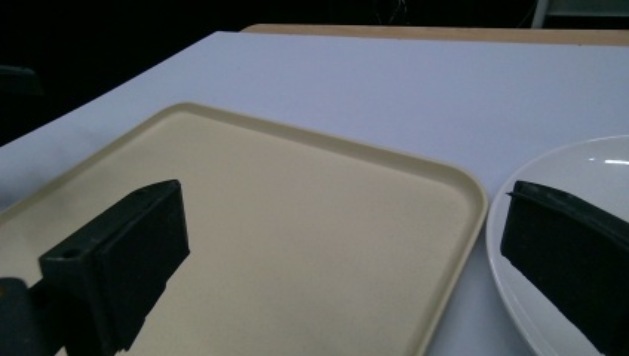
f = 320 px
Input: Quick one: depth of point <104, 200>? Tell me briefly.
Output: Point <104, 200> lies at roughly 30.9cm from the camera.
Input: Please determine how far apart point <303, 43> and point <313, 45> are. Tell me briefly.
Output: The straight-line distance between point <303, 43> and point <313, 45> is 2.2cm.
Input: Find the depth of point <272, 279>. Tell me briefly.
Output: Measured from the camera, point <272, 279> is 20.7cm away.
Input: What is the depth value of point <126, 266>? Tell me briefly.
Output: Along the camera's viewing axis, point <126, 266> is 6.5cm out.
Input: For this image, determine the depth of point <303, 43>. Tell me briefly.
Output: The distance between the lens and point <303, 43> is 50.0cm.
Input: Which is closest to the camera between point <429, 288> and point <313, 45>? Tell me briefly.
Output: Between point <313, 45> and point <429, 288>, the nearer to the camera turns out to be point <429, 288>.
